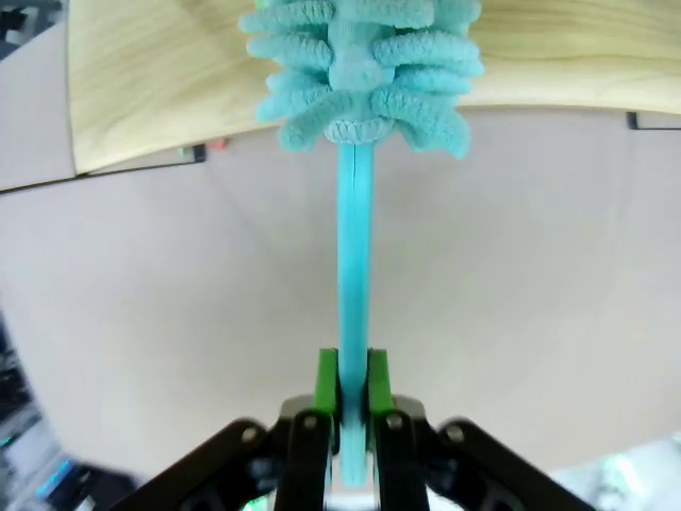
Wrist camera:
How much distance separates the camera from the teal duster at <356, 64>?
approximately 0.103 m

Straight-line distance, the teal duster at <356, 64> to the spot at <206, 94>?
approximately 0.079 m

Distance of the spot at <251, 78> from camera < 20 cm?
yes

